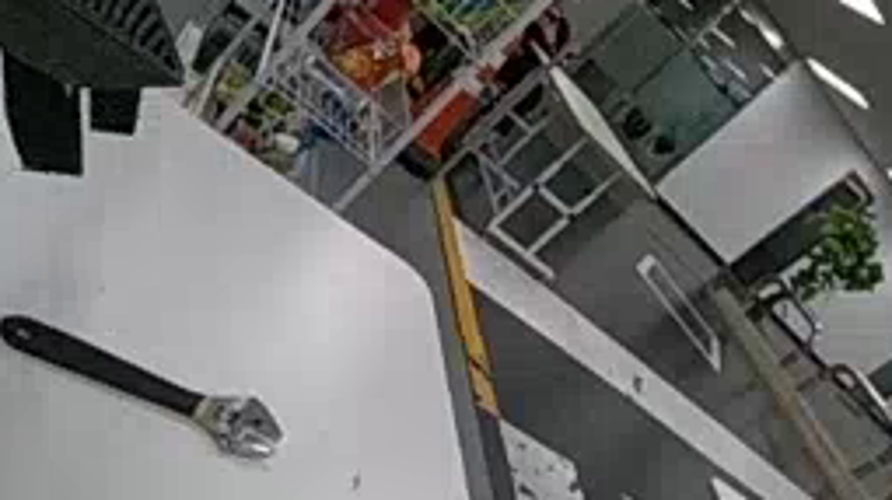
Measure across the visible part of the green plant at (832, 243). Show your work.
True span: about 71.6 cm
Endpoints: (828, 212), (839, 288)
Apparent span = sqrt((839 - 828)^2 + (288 - 212)^2) = 77 px
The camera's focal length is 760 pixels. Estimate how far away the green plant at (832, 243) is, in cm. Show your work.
Depth = focal length * true span / apparent span = 760 * 71.6 / 77 = 706.7 cm
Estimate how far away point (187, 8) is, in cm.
291.4
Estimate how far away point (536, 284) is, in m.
3.83
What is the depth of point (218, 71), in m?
1.81
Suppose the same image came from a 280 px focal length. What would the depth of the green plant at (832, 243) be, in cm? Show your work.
Depth = focal length * true span / apparent span = 280 * 71.6 / 77 = 260.4 cm
